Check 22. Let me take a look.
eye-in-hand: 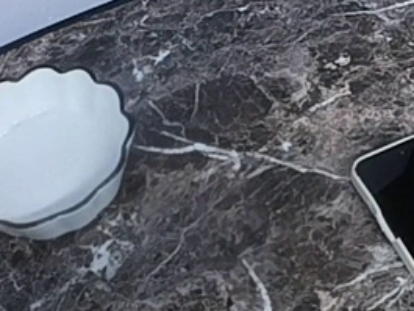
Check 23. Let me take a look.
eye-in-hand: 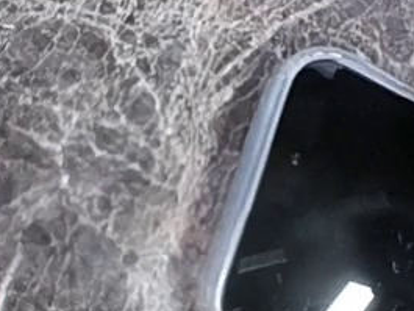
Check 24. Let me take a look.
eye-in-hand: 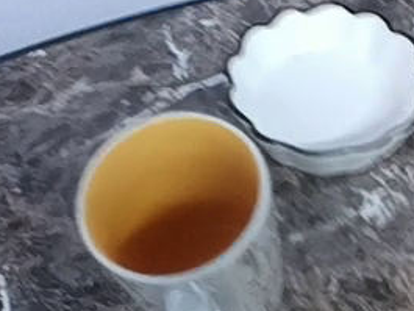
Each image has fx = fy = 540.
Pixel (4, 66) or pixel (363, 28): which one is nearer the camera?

pixel (363, 28)

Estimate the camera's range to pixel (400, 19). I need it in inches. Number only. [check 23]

5.9

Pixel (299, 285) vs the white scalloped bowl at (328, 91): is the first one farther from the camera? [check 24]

No

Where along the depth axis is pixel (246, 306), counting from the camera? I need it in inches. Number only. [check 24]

10.4

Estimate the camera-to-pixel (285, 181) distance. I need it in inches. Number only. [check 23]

4.5

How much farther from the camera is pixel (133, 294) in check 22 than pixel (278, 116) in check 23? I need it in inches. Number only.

8.9

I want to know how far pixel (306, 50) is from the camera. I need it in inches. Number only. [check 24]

15.9

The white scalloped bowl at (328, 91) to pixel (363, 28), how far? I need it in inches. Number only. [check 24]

2.2

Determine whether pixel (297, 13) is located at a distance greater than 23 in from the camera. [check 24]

No

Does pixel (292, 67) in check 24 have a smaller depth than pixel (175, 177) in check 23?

No

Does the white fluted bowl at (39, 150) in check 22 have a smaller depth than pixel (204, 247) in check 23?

No

